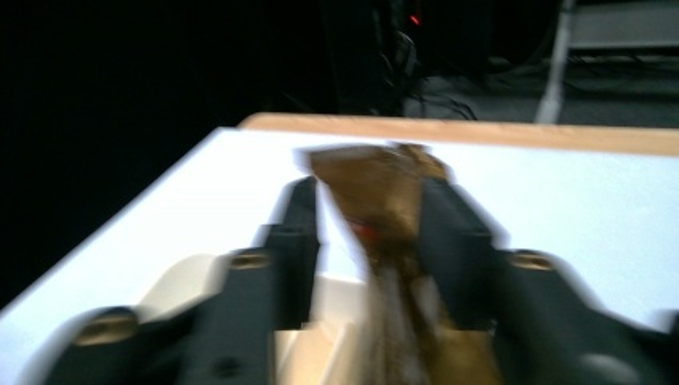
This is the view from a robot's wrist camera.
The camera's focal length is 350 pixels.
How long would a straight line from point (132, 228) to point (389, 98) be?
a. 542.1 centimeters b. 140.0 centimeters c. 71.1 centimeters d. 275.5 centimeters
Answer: b
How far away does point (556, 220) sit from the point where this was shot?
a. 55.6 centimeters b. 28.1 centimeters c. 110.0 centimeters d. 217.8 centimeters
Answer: b
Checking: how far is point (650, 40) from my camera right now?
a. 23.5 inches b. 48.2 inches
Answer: b
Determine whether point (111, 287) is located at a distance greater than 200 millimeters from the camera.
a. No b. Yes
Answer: b
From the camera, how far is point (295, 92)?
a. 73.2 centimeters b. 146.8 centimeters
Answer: b
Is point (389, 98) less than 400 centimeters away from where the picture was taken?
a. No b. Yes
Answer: b
